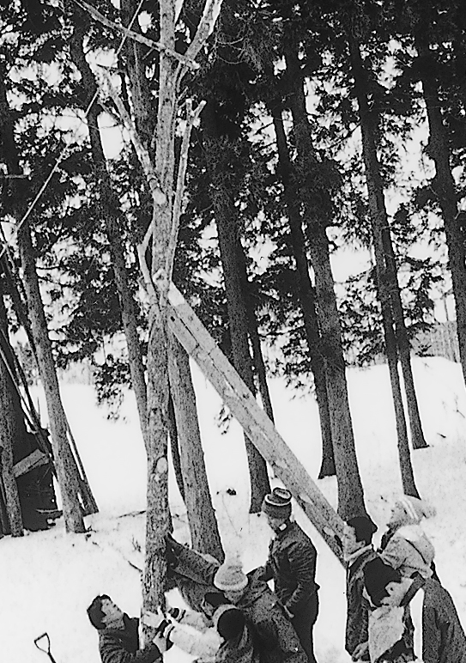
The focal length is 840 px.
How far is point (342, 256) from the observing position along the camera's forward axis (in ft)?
55.9

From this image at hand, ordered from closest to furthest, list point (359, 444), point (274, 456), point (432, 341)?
point (274, 456) < point (359, 444) < point (432, 341)

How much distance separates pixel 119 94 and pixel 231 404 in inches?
139

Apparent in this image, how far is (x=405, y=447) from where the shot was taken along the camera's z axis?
1421 centimetres

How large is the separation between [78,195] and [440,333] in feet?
89.9

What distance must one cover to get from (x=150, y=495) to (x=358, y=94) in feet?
33.2

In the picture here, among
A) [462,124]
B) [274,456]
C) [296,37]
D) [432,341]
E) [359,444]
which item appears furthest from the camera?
[432,341]

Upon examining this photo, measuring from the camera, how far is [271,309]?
646 inches

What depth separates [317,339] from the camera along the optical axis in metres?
15.4

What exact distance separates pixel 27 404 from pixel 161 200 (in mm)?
10503

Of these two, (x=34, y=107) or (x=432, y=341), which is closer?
(x=34, y=107)

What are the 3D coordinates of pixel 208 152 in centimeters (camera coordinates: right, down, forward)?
(-37, -267, 1241)

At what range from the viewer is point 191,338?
834cm

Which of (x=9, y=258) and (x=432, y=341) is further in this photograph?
(x=432, y=341)

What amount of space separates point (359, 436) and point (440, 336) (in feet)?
55.8

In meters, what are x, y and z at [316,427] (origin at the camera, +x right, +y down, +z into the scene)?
(2.65, 3.05, 26.80)

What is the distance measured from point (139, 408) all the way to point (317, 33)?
678 cm

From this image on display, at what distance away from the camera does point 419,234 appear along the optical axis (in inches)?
669

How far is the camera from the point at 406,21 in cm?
1290

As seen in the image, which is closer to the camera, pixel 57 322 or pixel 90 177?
pixel 90 177

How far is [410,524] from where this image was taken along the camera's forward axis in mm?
5533

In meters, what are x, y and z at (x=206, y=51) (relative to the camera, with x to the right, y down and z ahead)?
(-0.37, -3.84, 11.39)

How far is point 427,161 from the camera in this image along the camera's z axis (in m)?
16.1
